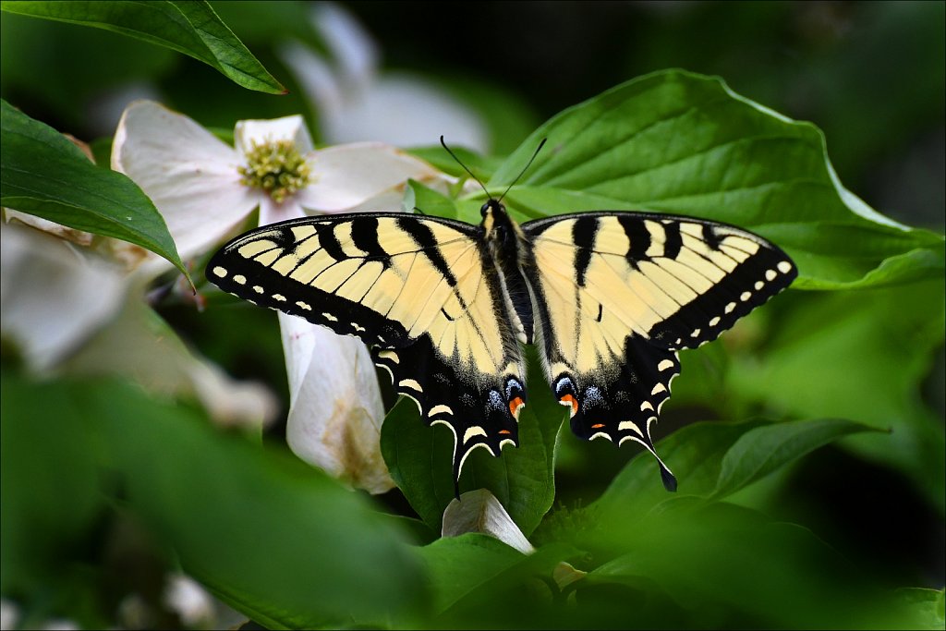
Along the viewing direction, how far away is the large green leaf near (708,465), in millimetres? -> Close to 245 mm.
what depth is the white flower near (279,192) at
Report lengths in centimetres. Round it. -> That's 26 cm.
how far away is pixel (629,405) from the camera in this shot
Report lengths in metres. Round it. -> Approximately 0.26 m.
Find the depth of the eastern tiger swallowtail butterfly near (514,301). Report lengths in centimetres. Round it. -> The depth is 27 cm.
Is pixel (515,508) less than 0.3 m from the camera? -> yes
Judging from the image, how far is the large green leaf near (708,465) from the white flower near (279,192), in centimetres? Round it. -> About 9 cm apart.
